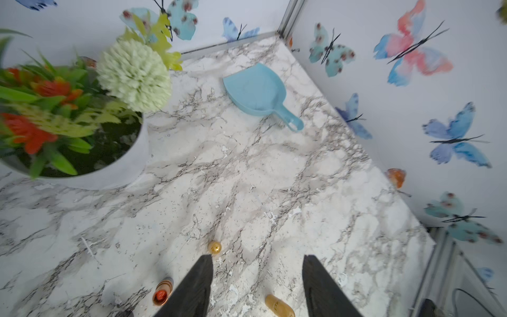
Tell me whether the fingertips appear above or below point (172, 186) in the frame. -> below
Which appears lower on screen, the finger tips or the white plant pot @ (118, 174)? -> the finger tips
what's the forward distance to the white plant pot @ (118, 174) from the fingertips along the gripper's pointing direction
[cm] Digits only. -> 13.4
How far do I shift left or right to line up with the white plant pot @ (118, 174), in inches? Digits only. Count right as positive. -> -6.9
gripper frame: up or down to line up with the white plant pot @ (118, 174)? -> down
